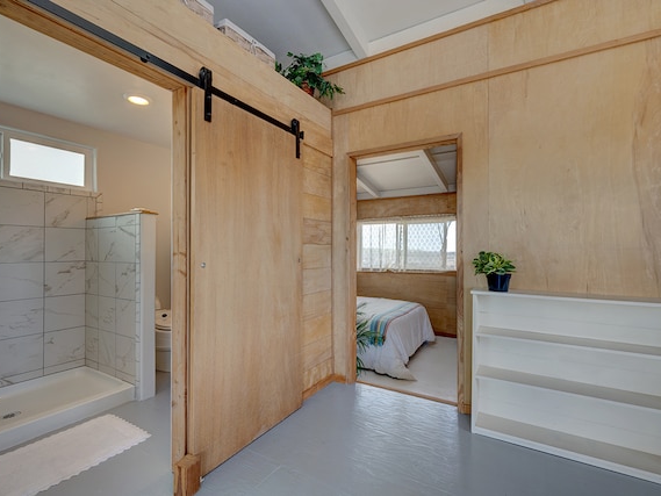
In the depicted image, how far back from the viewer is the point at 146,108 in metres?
2.69

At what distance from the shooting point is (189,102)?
5.06 ft

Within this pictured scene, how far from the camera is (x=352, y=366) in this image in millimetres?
2678

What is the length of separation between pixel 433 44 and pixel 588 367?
246 centimetres

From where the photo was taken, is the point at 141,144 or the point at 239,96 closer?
the point at 239,96

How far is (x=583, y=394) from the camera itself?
165cm

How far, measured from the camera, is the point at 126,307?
101 inches

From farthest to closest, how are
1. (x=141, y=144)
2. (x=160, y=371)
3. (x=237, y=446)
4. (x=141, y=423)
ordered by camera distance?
(x=141, y=144) → (x=160, y=371) → (x=141, y=423) → (x=237, y=446)

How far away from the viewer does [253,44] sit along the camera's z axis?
200cm

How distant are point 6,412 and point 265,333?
215cm

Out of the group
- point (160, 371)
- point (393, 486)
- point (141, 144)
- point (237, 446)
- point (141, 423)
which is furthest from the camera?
point (141, 144)

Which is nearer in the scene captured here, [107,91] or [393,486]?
[393,486]

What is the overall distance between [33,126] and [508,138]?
155 inches

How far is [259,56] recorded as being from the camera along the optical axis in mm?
2062

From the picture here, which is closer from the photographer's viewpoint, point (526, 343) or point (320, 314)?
point (526, 343)

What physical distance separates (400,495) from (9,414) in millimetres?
2861

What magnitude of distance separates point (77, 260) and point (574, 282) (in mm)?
4083

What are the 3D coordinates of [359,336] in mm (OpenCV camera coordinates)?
(323, 974, 3297)

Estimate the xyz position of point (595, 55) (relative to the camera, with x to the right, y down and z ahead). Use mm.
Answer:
(1619, -1178, 1800)

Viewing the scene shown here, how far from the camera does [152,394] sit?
2504mm

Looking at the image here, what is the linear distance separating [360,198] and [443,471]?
471 centimetres

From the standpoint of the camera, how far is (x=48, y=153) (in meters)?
2.86

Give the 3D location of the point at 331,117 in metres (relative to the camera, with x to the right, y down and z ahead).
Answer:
(0.01, -1.19, 2.74)
